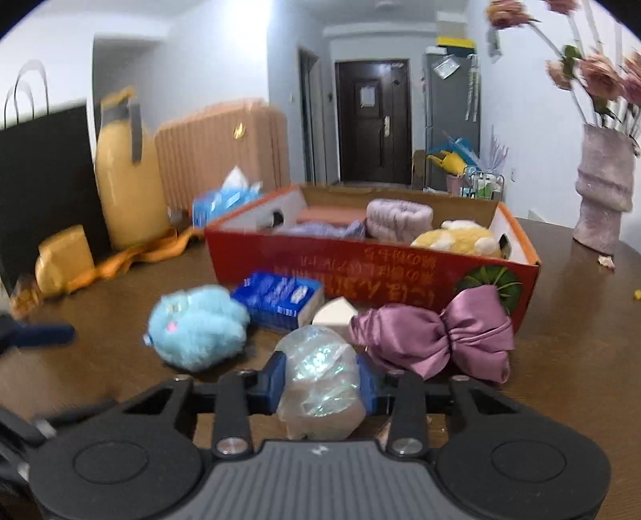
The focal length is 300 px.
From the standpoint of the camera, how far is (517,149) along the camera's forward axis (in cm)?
135.4

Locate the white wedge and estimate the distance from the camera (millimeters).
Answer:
[335,313], 238 millimeters

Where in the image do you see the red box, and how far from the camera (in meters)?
(360,276), 0.255 meters

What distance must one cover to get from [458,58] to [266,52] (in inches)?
72.39

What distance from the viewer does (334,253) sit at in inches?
9.93

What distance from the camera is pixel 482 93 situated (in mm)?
2039

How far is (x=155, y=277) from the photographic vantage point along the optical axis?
0.365 meters

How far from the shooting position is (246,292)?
0.879ft

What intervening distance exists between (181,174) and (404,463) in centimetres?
69.9

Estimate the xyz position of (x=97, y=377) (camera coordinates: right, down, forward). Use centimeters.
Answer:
(-20.0, 7.9, 20.1)

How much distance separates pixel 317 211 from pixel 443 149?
256.8cm

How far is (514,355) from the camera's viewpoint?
205 millimetres

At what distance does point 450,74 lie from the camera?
2113mm

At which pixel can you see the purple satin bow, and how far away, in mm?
[436, 339], 179 mm

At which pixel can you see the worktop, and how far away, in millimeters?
(121, 359), 223 millimeters

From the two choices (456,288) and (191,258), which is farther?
(191,258)

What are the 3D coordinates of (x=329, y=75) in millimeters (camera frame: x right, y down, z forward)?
(124, -3299, 3753)

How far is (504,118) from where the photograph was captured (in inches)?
60.01

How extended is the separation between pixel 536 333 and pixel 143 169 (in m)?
0.645

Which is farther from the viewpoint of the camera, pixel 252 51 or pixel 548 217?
pixel 252 51

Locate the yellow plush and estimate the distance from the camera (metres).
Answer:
[457, 241], 0.283 metres

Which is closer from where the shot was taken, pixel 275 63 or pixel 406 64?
pixel 275 63
